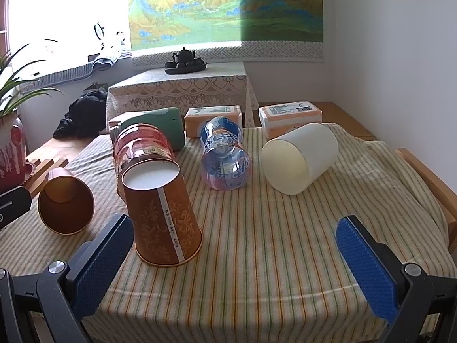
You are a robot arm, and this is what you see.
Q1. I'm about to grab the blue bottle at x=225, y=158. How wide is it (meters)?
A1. ~0.055 meters

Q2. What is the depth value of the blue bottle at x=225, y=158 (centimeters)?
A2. ~30.3 centimeters

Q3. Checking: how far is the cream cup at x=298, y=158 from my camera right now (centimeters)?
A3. ~27.2 centimeters

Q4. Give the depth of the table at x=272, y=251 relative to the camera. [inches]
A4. ~8.7 inches

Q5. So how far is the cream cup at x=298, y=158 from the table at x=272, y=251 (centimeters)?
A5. ~10.9 centimeters

